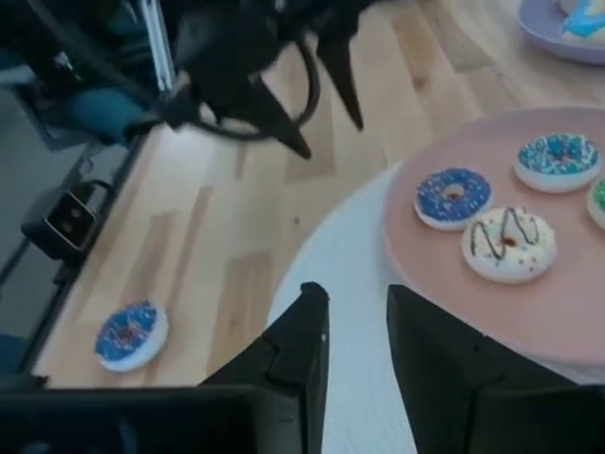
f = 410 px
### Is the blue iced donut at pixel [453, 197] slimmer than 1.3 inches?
no

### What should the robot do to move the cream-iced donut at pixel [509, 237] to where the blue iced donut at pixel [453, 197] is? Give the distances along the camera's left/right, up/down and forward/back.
left 0.9 inches, up 1.0 inches and forward 1.2 inches

